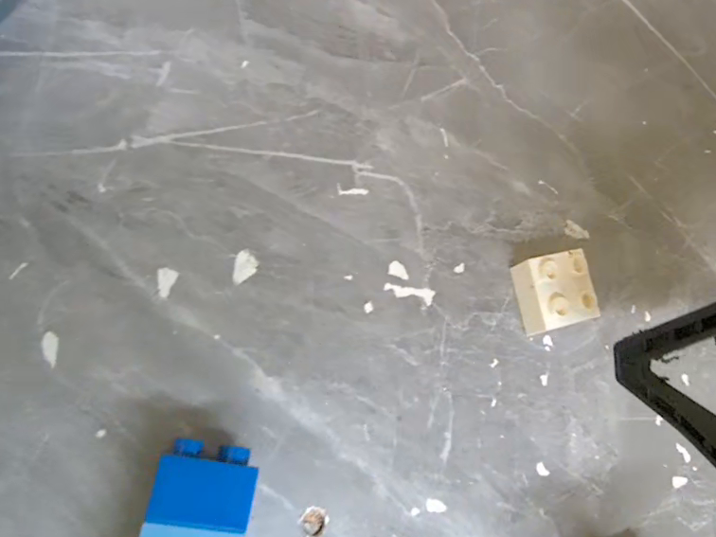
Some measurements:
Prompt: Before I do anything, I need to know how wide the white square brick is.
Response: 3.7 cm

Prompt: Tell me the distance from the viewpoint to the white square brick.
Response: 29.0 cm

